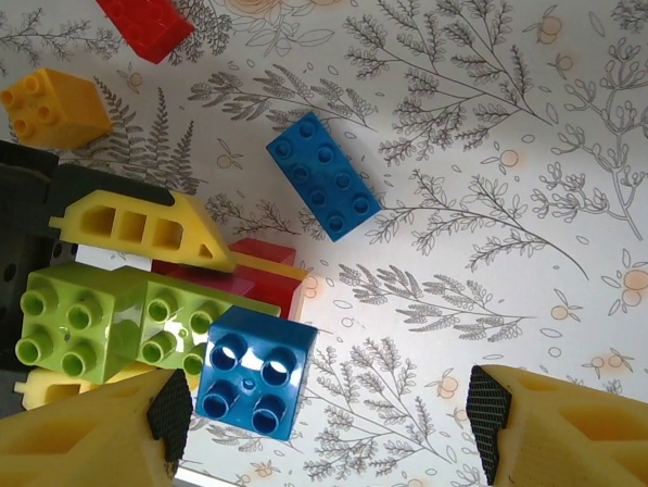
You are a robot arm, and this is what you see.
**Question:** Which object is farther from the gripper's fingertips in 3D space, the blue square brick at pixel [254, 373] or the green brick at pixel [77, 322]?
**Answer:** The green brick.

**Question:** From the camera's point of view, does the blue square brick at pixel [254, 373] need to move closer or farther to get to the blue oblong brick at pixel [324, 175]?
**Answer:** Farther.

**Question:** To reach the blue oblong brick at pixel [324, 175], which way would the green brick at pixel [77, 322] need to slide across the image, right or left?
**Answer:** Right.

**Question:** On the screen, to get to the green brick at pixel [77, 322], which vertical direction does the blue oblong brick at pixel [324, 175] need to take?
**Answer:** Down.

